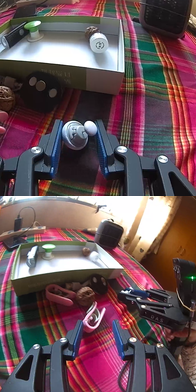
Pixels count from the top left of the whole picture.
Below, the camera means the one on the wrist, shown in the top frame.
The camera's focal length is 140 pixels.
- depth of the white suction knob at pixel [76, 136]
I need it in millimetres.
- Seen from the camera, the white suction knob at pixel [76, 136] lies at a depth of 107 mm.
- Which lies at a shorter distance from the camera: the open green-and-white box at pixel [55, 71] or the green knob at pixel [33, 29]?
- In the comparison between the open green-and-white box at pixel [55, 71] and the green knob at pixel [33, 29], the closer to the camera is the open green-and-white box.
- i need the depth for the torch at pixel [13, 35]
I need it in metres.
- From where the picture was taken, the torch at pixel [13, 35] is about 0.203 m away.
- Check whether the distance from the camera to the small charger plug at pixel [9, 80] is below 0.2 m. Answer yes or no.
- yes
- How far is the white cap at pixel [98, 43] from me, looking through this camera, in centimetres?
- The camera sees the white cap at pixel [98, 43] at a depth of 18.9 cm.
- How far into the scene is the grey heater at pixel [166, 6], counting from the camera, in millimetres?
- The z-distance from the camera to the grey heater at pixel [166, 6] is 214 mm.
